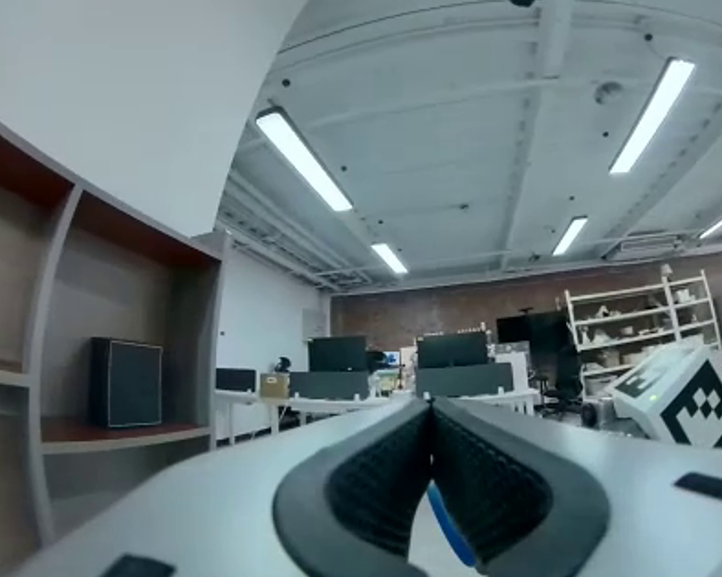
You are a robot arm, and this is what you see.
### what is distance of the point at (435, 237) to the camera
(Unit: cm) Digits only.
393

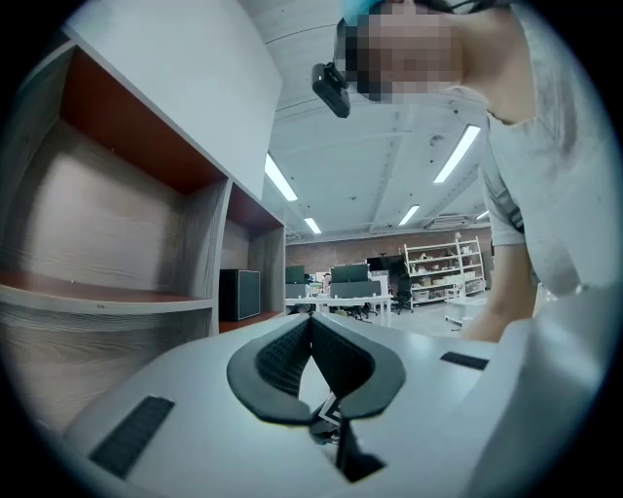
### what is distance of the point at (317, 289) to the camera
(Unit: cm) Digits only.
249

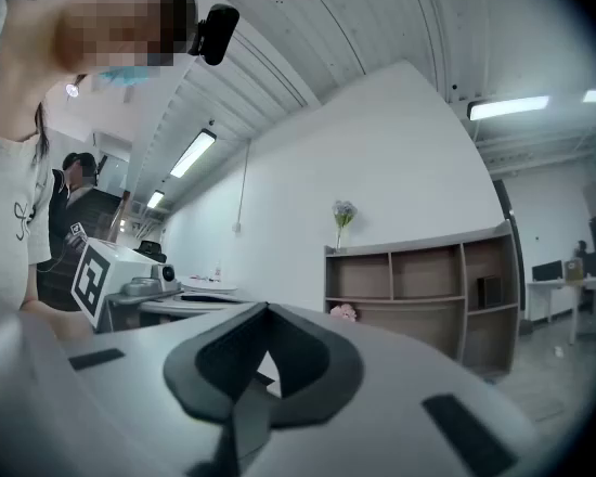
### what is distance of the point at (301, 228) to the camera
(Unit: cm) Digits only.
115

